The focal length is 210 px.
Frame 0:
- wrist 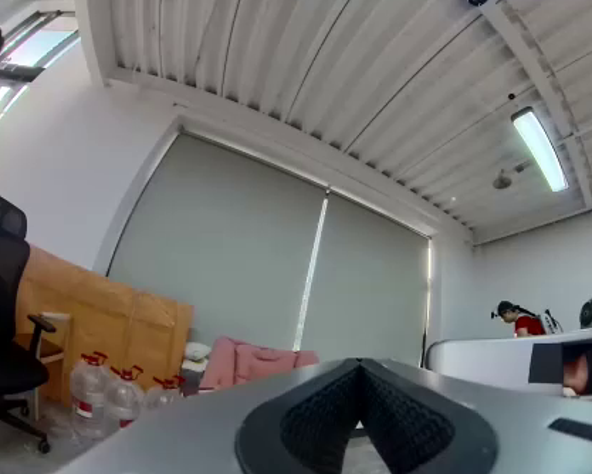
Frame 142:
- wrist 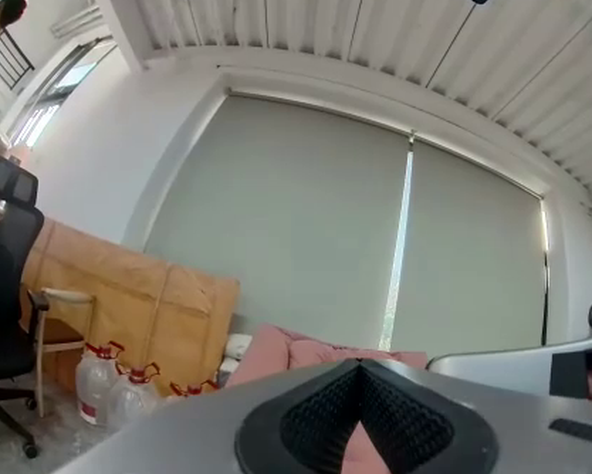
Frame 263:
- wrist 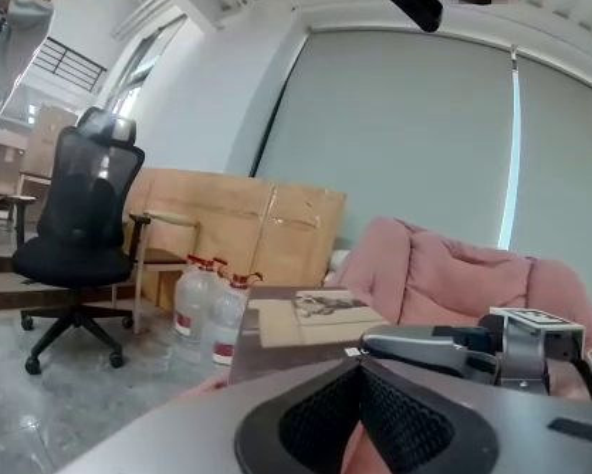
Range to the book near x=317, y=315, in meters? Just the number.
0.24
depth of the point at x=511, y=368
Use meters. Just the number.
0.07
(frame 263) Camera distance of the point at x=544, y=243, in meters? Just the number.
0.68
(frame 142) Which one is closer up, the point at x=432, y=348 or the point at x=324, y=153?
point at x=432, y=348
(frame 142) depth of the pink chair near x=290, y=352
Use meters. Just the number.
0.64
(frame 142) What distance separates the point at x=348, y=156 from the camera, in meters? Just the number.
1.58
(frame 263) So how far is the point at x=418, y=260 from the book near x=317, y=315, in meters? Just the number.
0.38
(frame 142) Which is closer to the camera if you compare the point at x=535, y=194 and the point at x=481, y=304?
point at x=481, y=304
